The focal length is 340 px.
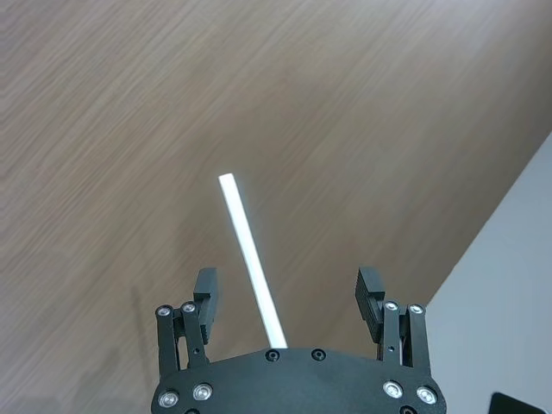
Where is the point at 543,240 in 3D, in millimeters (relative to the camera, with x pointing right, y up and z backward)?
(504, -59, -630)

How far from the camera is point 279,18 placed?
348 millimetres

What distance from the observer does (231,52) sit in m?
0.333

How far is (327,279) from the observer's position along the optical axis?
55.2cm

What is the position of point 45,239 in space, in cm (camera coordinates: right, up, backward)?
(-20.4, -2.7, -29.8)

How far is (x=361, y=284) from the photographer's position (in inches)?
6.81

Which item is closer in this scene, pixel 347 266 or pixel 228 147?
pixel 228 147

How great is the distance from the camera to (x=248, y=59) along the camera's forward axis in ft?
1.134

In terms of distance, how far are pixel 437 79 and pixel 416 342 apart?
1.625 feet

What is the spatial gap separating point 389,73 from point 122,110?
348 millimetres

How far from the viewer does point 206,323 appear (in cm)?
16.2

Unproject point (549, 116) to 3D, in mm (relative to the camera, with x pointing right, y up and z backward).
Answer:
(650, 219, -795)

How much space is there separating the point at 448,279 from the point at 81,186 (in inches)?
28.00

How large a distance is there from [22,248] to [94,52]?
177mm

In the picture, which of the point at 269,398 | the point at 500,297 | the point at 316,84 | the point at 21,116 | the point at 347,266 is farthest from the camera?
the point at 500,297

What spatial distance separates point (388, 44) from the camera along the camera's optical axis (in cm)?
44.1

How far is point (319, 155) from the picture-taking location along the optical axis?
0.446 metres

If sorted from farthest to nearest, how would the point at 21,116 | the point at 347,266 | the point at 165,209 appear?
the point at 347,266, the point at 165,209, the point at 21,116

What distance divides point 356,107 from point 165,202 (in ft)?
0.902

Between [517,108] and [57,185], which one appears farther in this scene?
[517,108]

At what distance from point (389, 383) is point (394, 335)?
34mm

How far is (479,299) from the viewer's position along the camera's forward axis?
26.43 inches

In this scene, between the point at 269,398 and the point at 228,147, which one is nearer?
the point at 269,398
